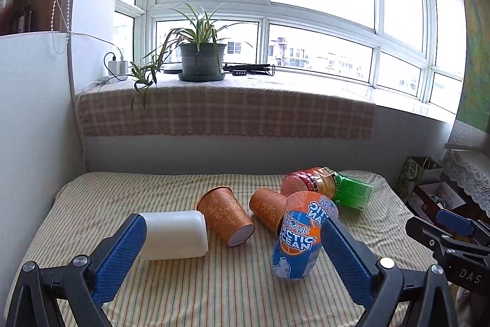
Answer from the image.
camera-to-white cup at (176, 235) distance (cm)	26.3
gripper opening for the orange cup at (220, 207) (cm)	5.8
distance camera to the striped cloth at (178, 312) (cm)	21.0
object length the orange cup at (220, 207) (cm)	10.1
